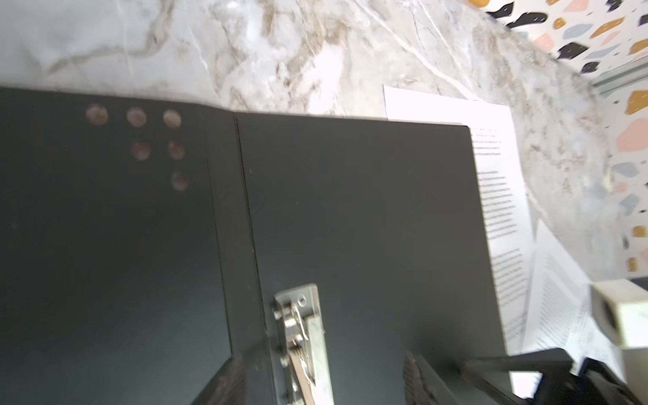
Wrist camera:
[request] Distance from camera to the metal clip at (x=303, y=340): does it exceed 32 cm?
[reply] No
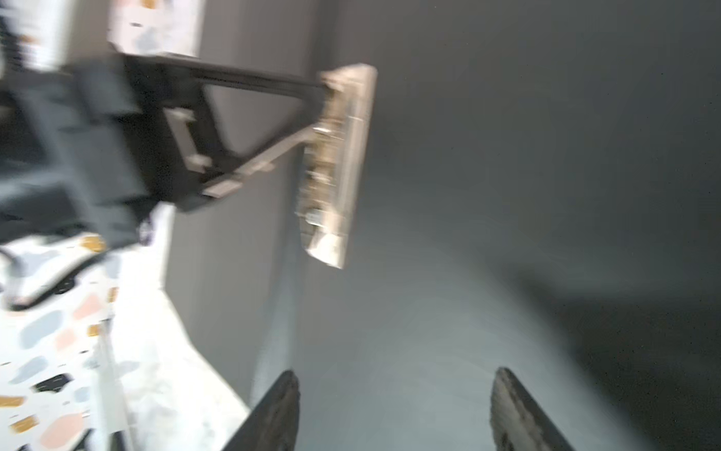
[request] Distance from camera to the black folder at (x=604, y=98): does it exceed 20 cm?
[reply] No
